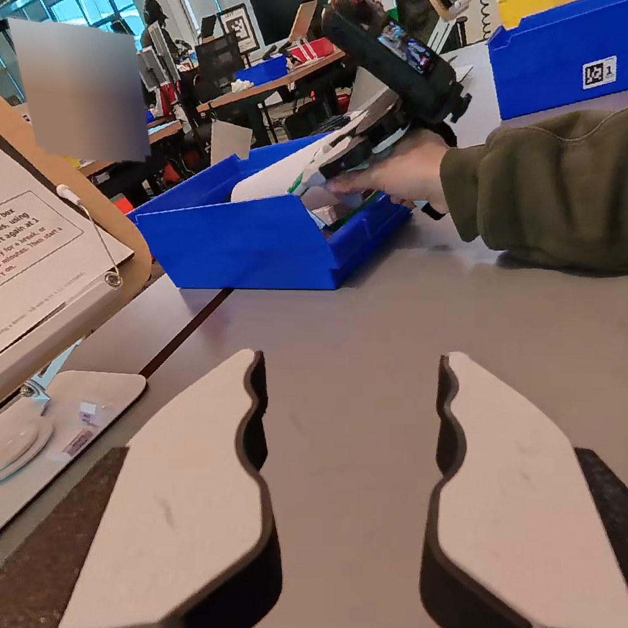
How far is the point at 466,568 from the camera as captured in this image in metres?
0.061

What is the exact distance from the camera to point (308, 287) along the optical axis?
0.506m

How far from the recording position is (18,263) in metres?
0.360

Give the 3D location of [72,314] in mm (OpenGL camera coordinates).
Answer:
(-166, -5, -350)

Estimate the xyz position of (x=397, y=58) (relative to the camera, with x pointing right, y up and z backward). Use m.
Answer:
(0.068, 0.193, -0.402)

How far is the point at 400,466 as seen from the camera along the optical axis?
0.845 ft

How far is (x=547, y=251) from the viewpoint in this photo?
371mm

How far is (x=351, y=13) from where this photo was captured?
39.8 cm

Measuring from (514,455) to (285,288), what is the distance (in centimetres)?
45.2

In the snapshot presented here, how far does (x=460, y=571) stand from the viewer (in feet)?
0.200

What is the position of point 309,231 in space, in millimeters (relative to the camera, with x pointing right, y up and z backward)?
(-1, 70, -450)

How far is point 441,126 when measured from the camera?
0.461 meters

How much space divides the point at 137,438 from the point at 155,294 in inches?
23.58

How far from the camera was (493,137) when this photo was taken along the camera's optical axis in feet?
1.275
